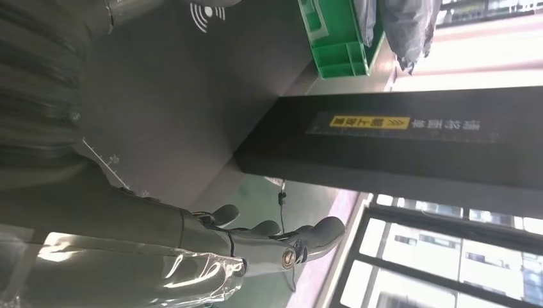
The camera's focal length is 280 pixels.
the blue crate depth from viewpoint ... blue crate not visible
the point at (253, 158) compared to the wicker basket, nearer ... not in frame
pixel of the crate ... (332, 38)
